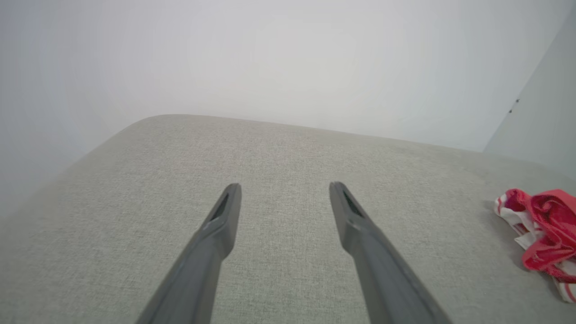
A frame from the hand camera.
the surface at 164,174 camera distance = 12.4 inches
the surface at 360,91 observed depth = 26.0 inches
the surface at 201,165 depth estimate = 13.3 inches
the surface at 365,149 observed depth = 17.1 inches
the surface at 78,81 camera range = 25.4 inches
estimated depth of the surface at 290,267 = 8.6 inches
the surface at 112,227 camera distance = 9.2 inches
